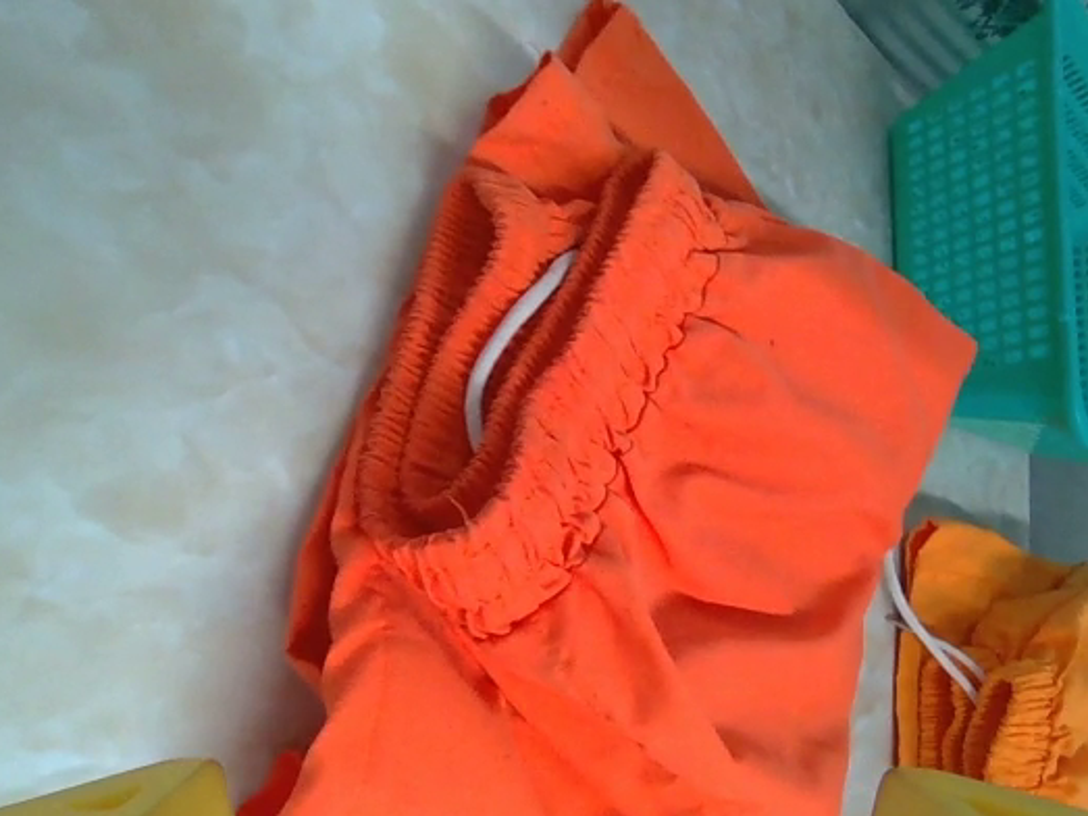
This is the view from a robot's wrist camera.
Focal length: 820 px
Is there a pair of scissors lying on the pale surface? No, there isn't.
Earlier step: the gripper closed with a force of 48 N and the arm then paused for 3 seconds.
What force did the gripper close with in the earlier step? The gripper closed with a force of 48 N.
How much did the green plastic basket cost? The photo can't tell me what the basket cost.
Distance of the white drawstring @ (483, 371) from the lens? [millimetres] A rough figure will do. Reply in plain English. Close to 243 mm.
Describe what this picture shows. A bright orange garment with an elastic waistband lies on a pale marbled surface, with a yellow-orange garment and a green plastic basket to the right and two yellow gripper tips at the bottom edge.
